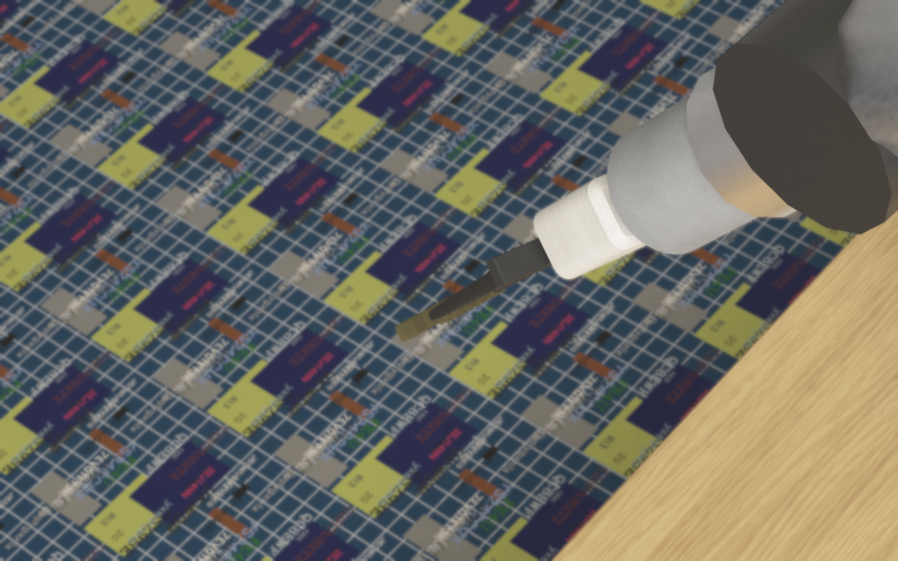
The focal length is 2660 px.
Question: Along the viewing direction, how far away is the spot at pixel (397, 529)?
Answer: 2.28 metres

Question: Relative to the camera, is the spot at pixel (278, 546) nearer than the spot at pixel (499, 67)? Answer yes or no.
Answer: yes

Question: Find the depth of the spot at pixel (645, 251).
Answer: 2.44 metres

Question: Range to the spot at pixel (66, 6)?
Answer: 2.80 metres

